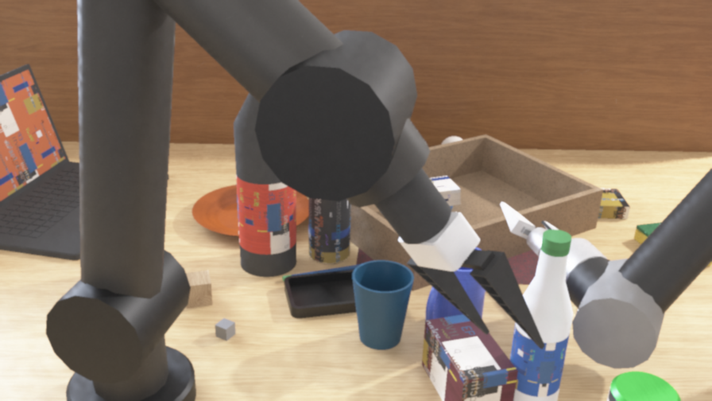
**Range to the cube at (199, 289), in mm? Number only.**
1038

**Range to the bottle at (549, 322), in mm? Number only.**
794

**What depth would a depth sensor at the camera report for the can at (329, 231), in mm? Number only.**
1133

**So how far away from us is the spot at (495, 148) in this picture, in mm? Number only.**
1459

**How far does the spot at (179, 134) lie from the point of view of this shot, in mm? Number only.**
1597

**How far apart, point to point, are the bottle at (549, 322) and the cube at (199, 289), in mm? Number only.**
492

